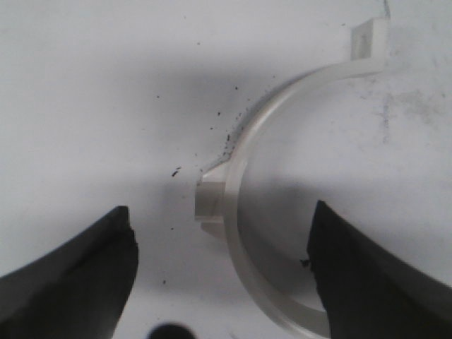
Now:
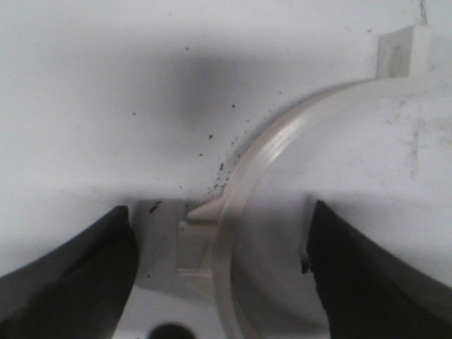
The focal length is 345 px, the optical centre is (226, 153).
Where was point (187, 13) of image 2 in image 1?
[197, 16]
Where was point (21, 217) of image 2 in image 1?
[70, 182]
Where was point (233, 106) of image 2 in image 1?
[236, 88]
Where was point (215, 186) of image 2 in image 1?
[224, 153]
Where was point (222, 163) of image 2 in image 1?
[228, 135]
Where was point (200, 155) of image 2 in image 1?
[211, 128]
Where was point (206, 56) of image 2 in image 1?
[213, 50]
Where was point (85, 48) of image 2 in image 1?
[119, 47]
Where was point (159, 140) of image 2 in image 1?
[178, 117]
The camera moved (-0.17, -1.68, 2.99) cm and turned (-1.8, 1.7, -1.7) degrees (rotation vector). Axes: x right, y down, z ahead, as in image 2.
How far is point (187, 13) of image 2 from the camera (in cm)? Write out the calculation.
Same point in image 1: (197, 16)
Lens distortion: small
With the camera's turn undone = (197, 16) rotated by (1.8, -1.7, 1.7) degrees = (191, 2)
Parallax in y = 2 − 13 = -11 px
Pixels from centre = 2 − 153 = -151 px
Depth = (focal length × move down − pixels from centre × move ahead) / parallax = (345 × (-1.68) − (-151) × 2.99) / (-11) = (-579.6 − (-451.49)) / (-11) = -128.11 / (-11) = 11.6 cm
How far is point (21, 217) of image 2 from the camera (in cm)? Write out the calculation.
Same point in image 1: (70, 182)
Lens distortion: small
With the camera's turn undone = (70, 182) rotated by (1.8, -1.7, 1.7) degrees = (57, 167)
Parallax in y = 167 − 217 = -50 px
Pixels from centre = 167 − 153 = 14 px
Depth = (focal length × move down − pixels from centre × move ahead) / parallax = (345 × (-1.68) − 14 × 2.99) / (-50) = (-579.6 − 41.86) / (-50) = -621.46 / (-50) = 12.4 cm
